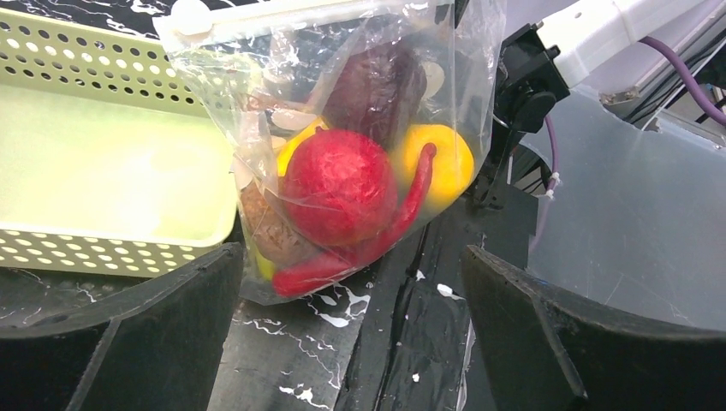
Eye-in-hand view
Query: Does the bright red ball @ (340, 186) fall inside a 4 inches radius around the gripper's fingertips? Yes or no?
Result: Yes.
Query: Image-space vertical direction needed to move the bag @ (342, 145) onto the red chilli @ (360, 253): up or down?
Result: Down.
